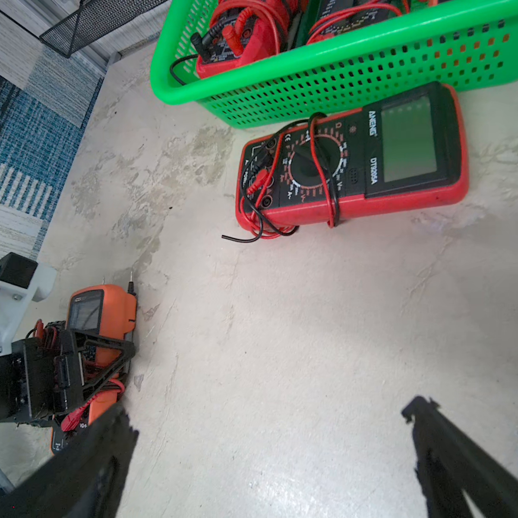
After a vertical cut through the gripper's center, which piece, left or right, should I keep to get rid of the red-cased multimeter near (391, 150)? Left
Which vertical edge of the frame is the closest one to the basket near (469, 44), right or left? Right
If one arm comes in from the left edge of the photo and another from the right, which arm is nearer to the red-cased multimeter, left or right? Right
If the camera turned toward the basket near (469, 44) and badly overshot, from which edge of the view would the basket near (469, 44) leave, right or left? Left
